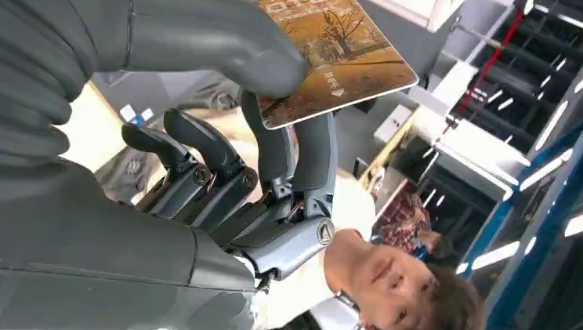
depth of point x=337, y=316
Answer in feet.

approximately 5.9 ft

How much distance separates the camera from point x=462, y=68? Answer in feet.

approximately 18.5 ft

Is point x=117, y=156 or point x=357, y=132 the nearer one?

point x=117, y=156

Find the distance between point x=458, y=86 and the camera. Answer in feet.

approximately 18.3 ft

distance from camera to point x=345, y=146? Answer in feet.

approximately 10.3 ft

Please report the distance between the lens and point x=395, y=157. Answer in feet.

approximately 10.9 ft

